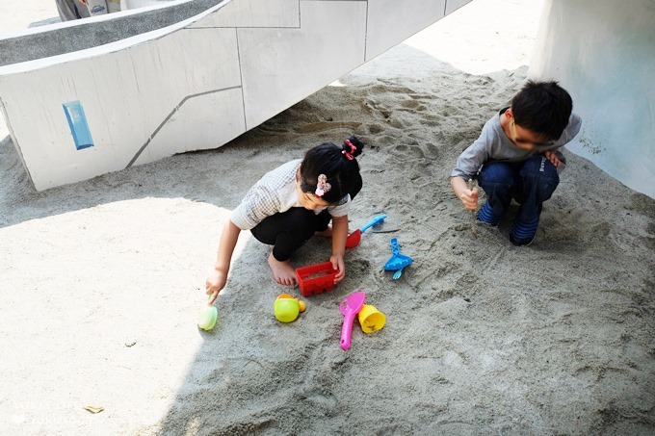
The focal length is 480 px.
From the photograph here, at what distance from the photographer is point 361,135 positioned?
3.16m

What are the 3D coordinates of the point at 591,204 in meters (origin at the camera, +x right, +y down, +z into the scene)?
(1.33, -0.07, 2.43)

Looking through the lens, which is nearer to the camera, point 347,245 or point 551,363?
point 551,363

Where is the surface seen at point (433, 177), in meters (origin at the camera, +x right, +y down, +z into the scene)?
(0.59, -0.23, 2.70)

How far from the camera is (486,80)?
13.0 feet

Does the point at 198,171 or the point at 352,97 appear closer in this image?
the point at 198,171

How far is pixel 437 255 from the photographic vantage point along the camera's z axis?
6.95 feet

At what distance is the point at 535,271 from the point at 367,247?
716mm

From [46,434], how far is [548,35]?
341cm

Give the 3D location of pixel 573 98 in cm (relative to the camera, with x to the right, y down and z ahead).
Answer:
(144, -70, 283)

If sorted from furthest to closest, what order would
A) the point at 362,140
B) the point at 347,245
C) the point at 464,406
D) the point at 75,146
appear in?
the point at 362,140 → the point at 75,146 → the point at 347,245 → the point at 464,406

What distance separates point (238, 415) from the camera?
149 cm

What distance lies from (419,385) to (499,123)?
1165 millimetres

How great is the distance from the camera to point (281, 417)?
4.87 feet

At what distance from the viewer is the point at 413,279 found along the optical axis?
201 cm

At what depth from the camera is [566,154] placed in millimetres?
2846

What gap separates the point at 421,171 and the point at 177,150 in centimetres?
147

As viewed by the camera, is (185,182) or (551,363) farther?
(185,182)

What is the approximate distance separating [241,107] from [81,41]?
114 centimetres

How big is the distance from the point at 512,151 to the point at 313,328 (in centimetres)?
116

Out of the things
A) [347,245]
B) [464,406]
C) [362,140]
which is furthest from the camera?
[362,140]

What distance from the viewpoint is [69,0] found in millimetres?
5492

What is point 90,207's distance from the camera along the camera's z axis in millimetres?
2500
